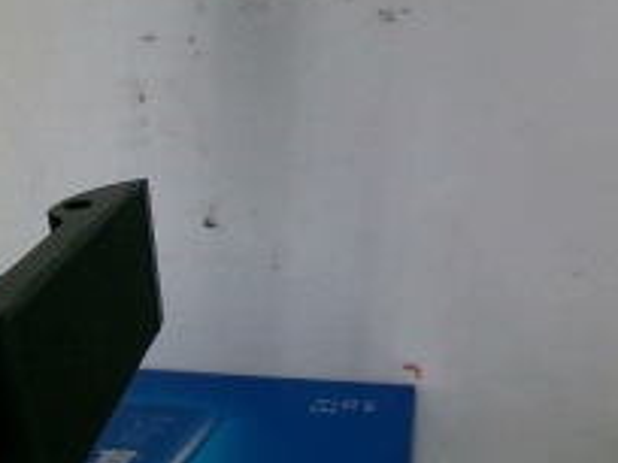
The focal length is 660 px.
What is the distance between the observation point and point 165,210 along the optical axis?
0.366 metres

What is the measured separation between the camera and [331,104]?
33.7 cm

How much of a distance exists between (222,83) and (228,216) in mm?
71

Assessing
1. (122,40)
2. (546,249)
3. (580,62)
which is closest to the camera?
(580,62)

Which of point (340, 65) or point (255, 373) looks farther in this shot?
point (255, 373)

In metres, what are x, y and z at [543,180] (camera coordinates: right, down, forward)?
(0.119, -0.026, 0.324)

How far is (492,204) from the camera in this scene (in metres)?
0.331

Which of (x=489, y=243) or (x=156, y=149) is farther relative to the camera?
(x=156, y=149)

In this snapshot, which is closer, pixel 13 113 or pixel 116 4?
pixel 116 4

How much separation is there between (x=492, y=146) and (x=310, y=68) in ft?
0.332

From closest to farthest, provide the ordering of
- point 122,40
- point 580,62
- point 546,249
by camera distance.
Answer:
point 580,62 < point 546,249 < point 122,40

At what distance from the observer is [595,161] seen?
31.8 centimetres

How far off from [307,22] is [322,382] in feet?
0.627

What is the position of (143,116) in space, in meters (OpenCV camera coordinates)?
(-0.088, -0.062, 0.358)

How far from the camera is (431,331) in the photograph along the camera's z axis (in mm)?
350

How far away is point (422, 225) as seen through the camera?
340 millimetres

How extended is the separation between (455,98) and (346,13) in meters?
0.070

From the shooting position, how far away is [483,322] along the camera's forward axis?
344 mm

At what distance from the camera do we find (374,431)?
310 mm

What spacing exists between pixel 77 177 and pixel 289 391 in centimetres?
16.5

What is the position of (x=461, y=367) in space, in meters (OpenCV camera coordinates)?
(0.082, 0.073, 0.351)

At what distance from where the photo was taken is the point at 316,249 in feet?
1.160

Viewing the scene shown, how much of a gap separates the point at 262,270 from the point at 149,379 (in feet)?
0.282
